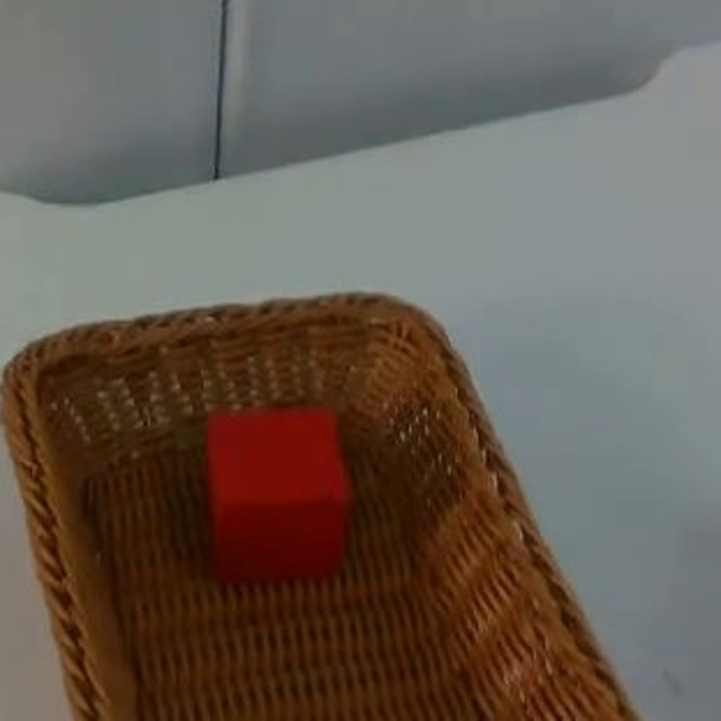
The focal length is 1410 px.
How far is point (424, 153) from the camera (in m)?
0.800
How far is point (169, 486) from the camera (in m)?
0.615
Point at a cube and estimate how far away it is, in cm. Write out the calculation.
Pixel: (276, 470)
Endpoints: (275, 409), (284, 578)
Apparent size = sqrt((284 - 275)^2 + (578 - 409)^2) = 169 px
Real size ≈ 6.8 cm
Depth = focal length * real size / apparent size = 1410 * 6.8 / 169 = 56.7 cm
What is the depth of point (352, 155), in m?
0.798
